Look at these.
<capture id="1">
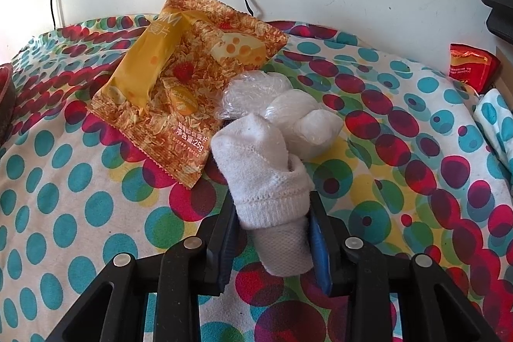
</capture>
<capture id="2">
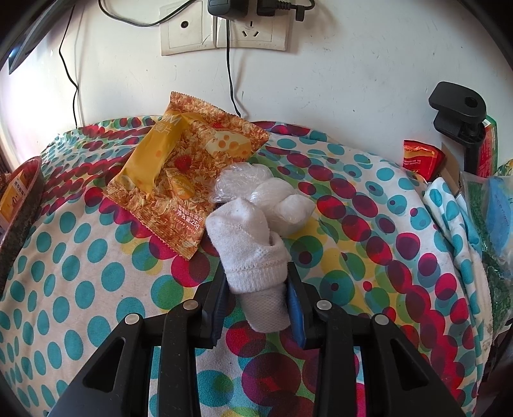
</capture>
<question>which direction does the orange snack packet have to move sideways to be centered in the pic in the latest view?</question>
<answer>Right</answer>
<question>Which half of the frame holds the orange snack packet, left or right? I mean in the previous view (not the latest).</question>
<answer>Left</answer>
